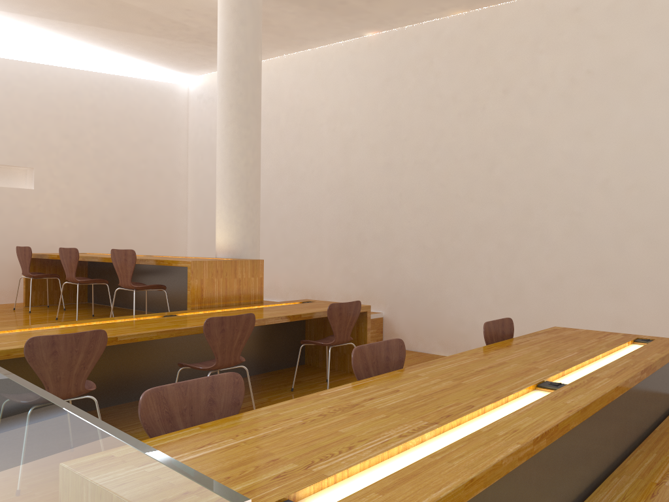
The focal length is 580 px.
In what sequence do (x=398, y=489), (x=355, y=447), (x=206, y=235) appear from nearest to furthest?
(x=398, y=489)
(x=355, y=447)
(x=206, y=235)

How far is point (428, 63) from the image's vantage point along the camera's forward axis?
603 centimetres

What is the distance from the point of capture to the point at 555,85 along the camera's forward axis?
5.18 meters

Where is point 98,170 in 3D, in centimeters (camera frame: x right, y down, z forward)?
(-314, -107, 771)

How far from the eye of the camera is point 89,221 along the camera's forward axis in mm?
7632

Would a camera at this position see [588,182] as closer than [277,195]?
Yes

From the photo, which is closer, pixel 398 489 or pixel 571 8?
pixel 398 489

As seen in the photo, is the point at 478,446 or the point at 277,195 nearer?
the point at 478,446

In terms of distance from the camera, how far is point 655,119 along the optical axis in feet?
15.3

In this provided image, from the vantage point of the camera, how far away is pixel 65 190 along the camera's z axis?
7.39 meters

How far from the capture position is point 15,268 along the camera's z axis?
22.8 ft

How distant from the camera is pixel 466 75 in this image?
5754mm

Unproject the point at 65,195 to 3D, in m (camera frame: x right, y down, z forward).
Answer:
(-3.43, -0.70, 7.38)

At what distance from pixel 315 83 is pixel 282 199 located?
1.49m

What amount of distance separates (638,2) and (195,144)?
19.8ft

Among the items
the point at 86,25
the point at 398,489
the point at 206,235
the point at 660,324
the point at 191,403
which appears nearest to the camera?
the point at 398,489

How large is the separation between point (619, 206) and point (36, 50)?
6865 millimetres

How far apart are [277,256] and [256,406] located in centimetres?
366

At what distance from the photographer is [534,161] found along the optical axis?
17.4ft

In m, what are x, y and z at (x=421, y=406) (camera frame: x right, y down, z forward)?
(0.28, 0.50, 1.86)

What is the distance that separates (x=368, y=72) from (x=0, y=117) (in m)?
4.33

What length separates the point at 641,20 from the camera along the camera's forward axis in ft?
15.5

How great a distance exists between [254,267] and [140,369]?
1316mm
